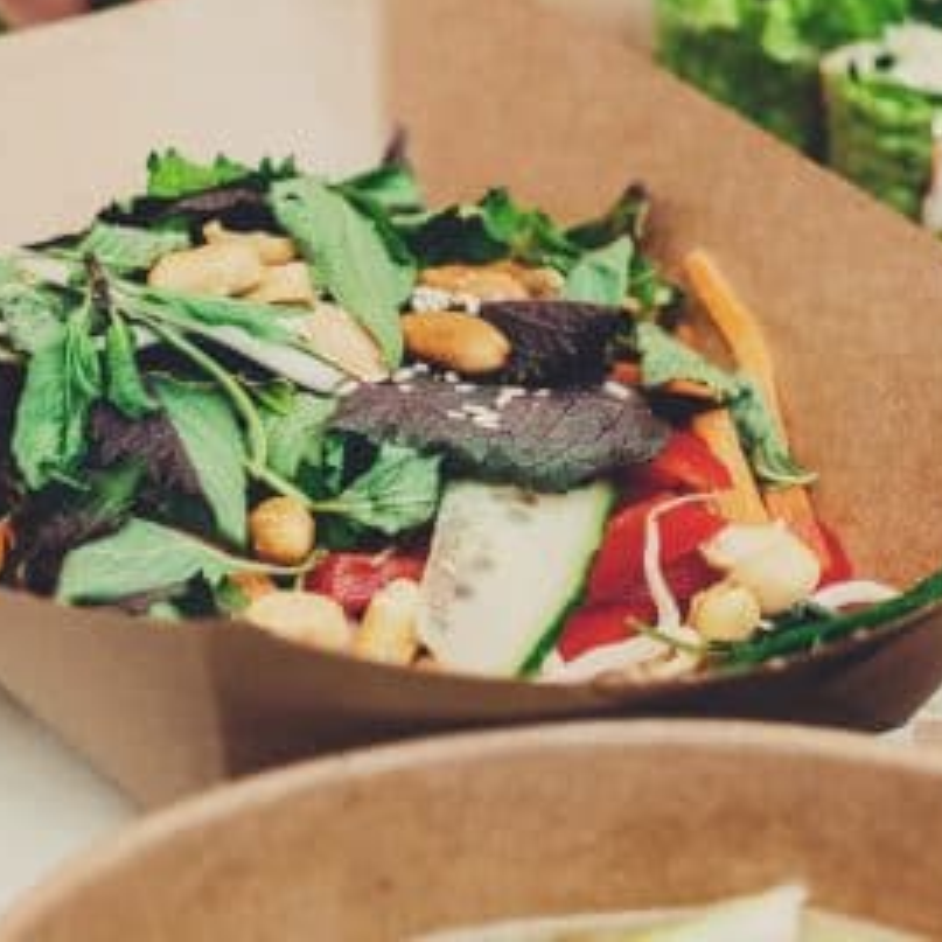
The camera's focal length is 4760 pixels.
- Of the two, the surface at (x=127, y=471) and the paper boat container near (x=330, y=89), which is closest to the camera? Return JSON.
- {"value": "surface at (x=127, y=471)"}
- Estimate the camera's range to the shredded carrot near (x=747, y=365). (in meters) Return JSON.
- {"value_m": 0.606}
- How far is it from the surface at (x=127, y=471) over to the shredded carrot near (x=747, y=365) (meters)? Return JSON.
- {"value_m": 0.091}
